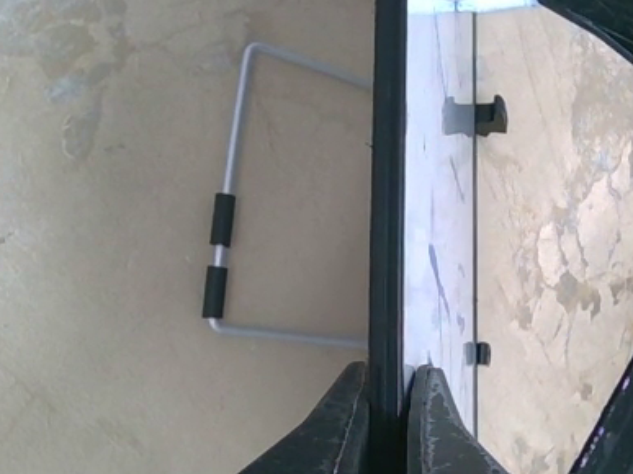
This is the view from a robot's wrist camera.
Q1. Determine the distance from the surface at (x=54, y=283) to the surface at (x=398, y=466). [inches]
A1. 10.3

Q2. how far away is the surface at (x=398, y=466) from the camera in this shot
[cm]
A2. 11.2

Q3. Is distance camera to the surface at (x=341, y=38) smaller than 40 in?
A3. yes

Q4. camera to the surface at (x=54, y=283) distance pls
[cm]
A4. 33.9

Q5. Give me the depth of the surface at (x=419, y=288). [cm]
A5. 13.5

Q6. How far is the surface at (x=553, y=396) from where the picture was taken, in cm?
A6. 46.9

